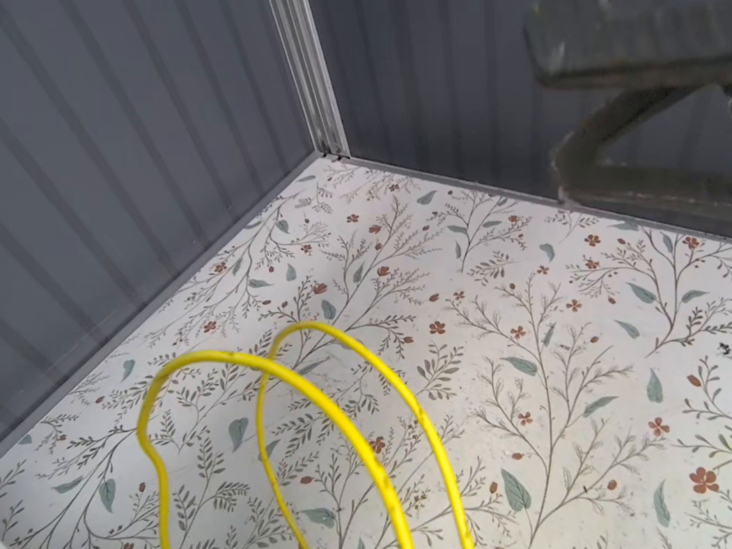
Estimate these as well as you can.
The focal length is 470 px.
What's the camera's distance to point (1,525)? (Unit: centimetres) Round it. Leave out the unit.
43
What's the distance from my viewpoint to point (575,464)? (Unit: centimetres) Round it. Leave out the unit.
34
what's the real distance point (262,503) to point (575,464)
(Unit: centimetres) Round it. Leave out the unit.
25
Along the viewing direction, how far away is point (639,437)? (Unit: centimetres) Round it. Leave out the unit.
34
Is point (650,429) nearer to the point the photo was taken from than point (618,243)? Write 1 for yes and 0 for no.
1
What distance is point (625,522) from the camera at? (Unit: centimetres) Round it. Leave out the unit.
30
